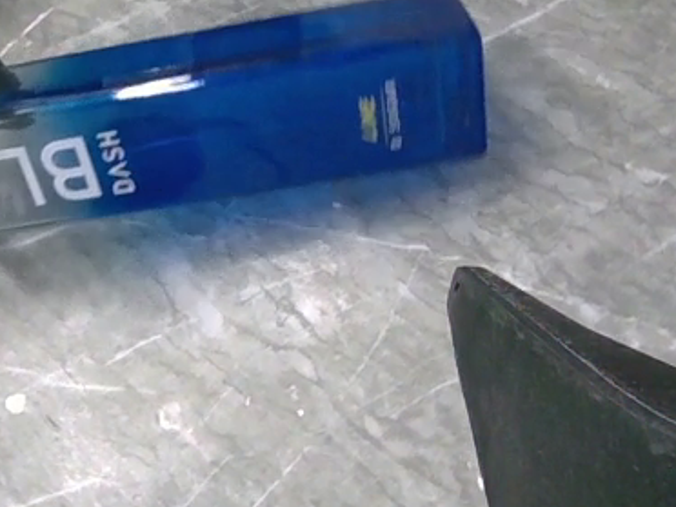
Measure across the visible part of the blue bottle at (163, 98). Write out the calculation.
True span ≈ 7.1 cm
Opposite edges: (153, 40), (181, 202)
Apparent span = √((181 − 153)² + (202 − 40)²) = 164 px
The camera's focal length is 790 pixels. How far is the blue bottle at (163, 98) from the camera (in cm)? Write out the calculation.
Depth = focal length × true span / apparent span = 790 × 7.1 / 164 = 34.2 cm
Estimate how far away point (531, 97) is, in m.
0.366
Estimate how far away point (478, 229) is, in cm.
35.2
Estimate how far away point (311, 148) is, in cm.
32.1
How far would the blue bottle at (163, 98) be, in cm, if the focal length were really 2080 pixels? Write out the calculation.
Depth = focal length × true span / apparent span = 2080 × 7.1 / 164 = 90.0 cm
